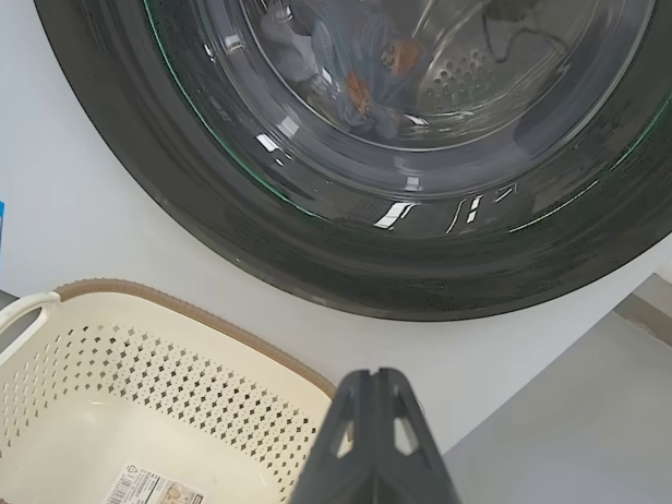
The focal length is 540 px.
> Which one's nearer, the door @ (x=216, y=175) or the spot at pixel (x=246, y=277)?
door @ (x=216, y=175)
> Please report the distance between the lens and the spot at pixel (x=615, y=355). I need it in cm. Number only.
106.6
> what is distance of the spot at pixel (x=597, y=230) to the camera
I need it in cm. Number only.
35.4
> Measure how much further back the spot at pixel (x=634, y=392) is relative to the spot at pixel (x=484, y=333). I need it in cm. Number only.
51.3
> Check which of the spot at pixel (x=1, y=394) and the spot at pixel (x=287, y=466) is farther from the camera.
spot at pixel (x=287, y=466)
